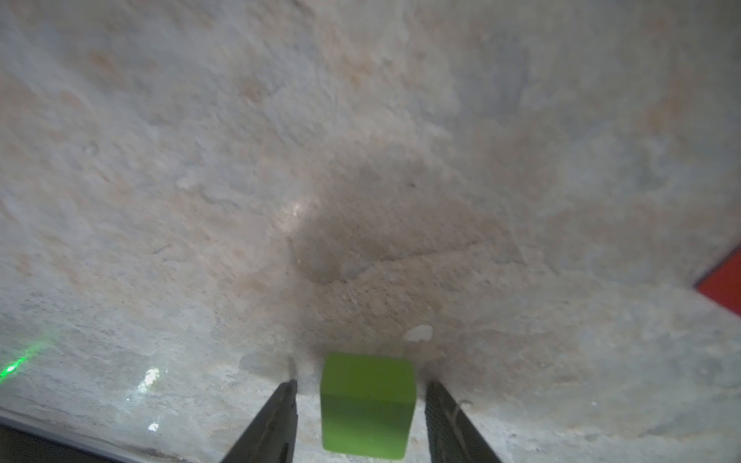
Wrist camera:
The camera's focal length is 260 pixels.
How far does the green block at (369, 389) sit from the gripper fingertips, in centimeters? About 1.9 centimeters
